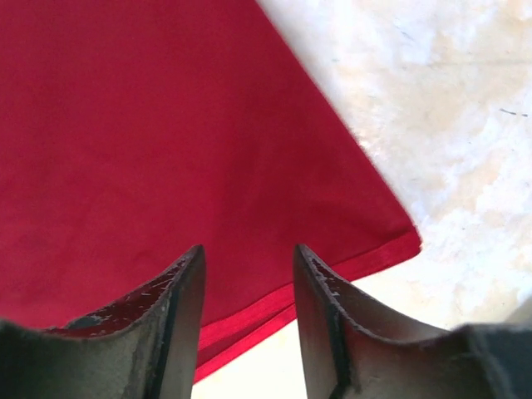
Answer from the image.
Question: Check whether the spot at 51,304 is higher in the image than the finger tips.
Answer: No

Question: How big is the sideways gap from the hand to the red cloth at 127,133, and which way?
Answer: Left by 2.2 in

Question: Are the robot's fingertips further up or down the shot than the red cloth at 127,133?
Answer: Down

